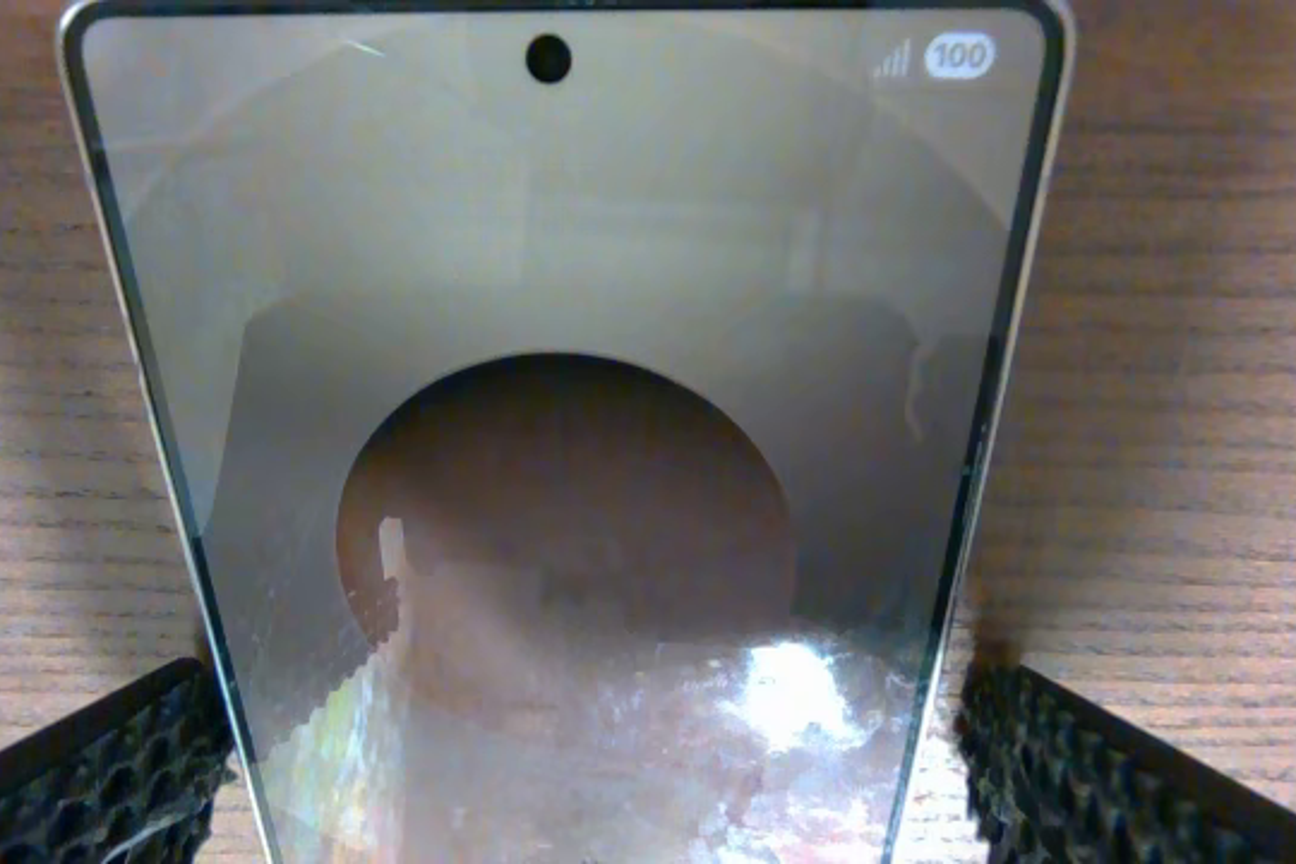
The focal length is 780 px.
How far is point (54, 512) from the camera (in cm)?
8.8
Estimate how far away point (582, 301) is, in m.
0.069
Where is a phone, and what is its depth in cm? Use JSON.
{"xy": [574, 260], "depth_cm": 6.8}
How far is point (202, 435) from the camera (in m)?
0.075
